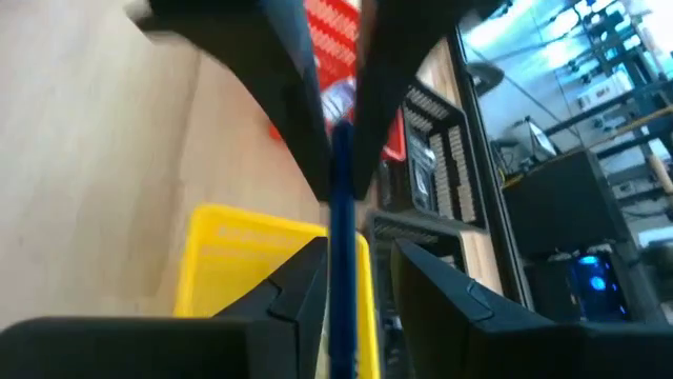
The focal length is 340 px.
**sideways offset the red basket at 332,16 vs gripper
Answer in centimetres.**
left: 1.3 centimetres

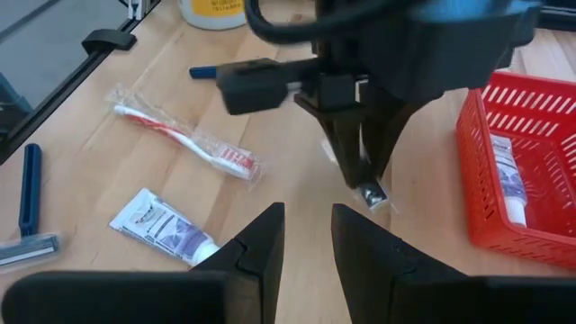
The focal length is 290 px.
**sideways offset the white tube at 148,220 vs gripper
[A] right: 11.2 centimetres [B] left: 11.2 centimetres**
[B] left: 11.2 centimetres

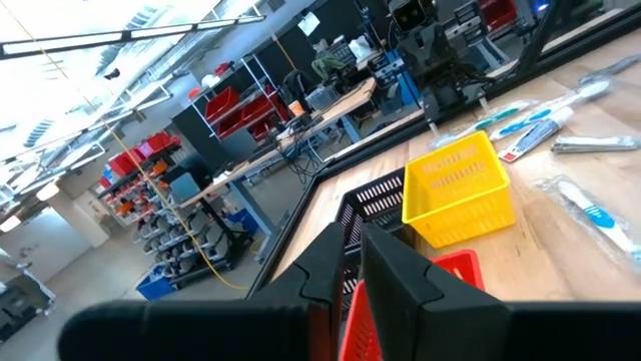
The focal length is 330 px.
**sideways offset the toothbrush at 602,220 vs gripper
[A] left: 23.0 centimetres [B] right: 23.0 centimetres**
[B] right: 23.0 centimetres

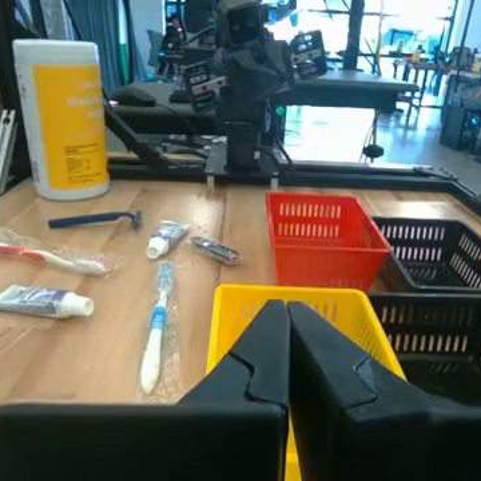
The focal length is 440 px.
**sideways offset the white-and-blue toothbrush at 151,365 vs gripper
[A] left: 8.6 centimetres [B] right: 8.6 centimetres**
[A] left: 8.6 centimetres

